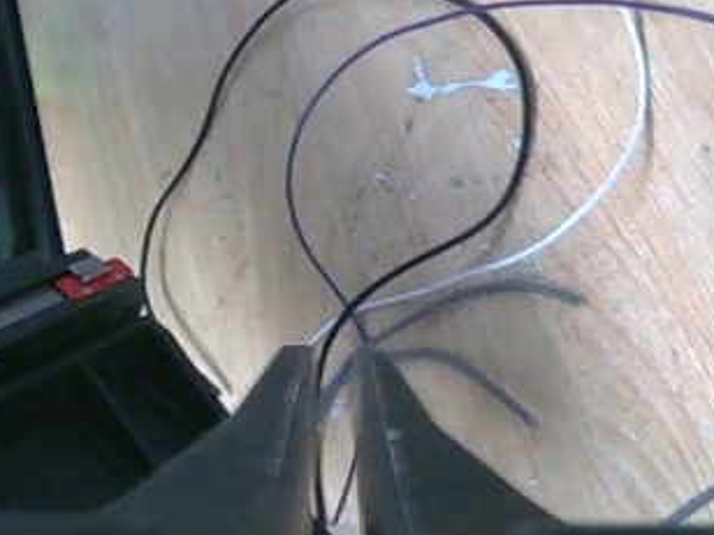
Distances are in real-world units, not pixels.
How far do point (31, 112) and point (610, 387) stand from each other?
0.308m

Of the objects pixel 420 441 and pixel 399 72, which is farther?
pixel 399 72

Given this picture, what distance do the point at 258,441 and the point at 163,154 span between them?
0.966 ft

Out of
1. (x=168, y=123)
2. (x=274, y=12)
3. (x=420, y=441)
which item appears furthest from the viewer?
(x=168, y=123)

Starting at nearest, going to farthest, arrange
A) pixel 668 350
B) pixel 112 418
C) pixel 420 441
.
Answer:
pixel 420 441 → pixel 112 418 → pixel 668 350

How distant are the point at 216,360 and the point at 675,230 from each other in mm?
176

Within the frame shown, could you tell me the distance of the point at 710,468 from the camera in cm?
24.4

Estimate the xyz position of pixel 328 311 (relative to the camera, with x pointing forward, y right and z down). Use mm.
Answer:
(321, -10, 15)

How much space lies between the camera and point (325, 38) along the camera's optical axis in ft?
1.114

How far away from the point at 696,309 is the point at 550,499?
70 mm

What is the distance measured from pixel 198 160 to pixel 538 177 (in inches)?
5.83

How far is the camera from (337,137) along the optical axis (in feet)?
1.083

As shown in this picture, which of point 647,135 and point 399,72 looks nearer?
point 647,135

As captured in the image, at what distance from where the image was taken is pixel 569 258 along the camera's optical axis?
0.274 metres

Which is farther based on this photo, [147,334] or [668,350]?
[668,350]

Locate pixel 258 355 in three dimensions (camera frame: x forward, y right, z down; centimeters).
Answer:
(33.6, -3.6, 3.2)

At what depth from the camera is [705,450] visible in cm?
24.5

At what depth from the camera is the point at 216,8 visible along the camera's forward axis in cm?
37.4

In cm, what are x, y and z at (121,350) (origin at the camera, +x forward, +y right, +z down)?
(22.6, -5.8, 2.1)

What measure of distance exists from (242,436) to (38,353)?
0.121 meters

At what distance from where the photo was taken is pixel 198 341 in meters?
0.354

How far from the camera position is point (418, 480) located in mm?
89

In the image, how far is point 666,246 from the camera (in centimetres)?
25.9
